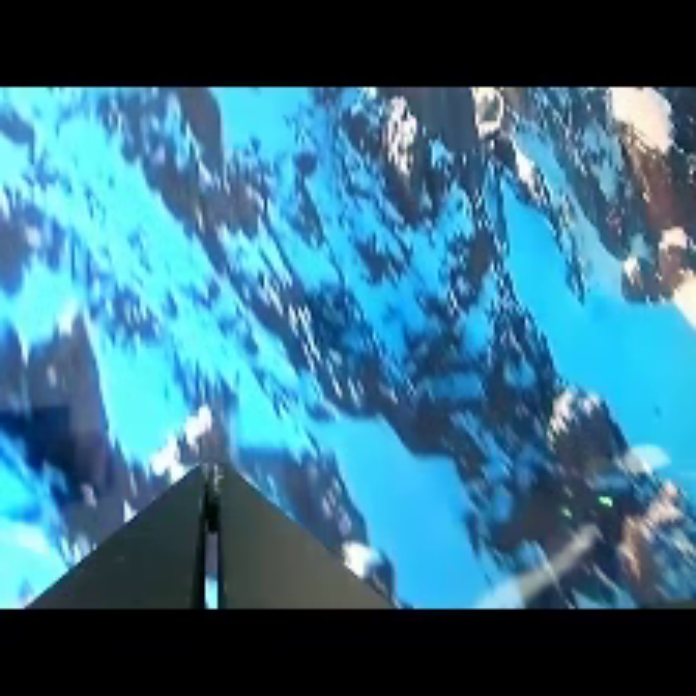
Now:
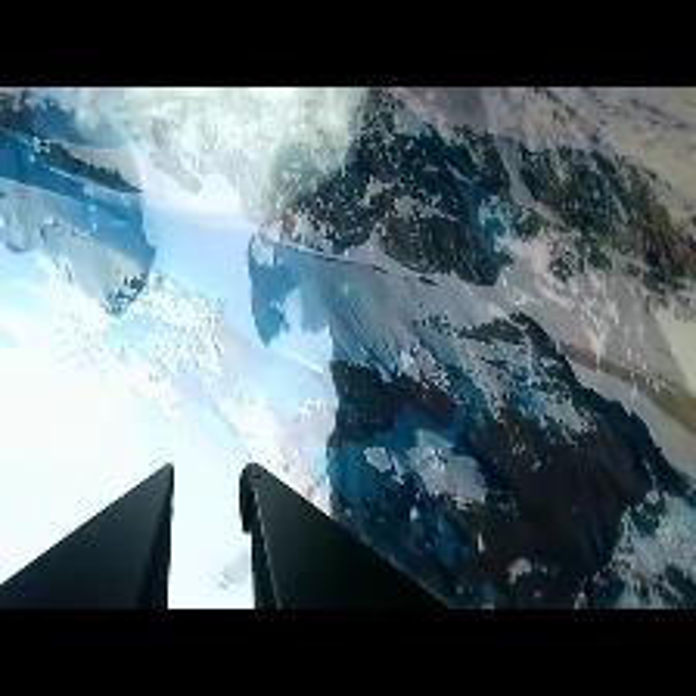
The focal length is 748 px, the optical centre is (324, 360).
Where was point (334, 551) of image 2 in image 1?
on the gripper
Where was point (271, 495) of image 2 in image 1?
on the gripper
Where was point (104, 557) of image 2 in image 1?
on the gripper
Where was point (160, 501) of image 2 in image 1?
on the gripper
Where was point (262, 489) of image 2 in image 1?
on the gripper
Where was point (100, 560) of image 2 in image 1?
on the gripper
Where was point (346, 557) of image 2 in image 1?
on the gripper
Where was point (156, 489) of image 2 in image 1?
on the gripper
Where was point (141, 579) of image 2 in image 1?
on the gripper
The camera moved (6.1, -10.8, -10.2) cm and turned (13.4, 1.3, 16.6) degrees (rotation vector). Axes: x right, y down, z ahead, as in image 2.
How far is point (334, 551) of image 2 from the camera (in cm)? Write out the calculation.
Match in image 1: it moves with the camera, so can't triangulate
Depth by eye ≈ 11.8 cm
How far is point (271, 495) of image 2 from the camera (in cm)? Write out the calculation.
Match in image 1: it moves with the camera, so can't triangulate
Depth by eye ≈ 14.3 cm
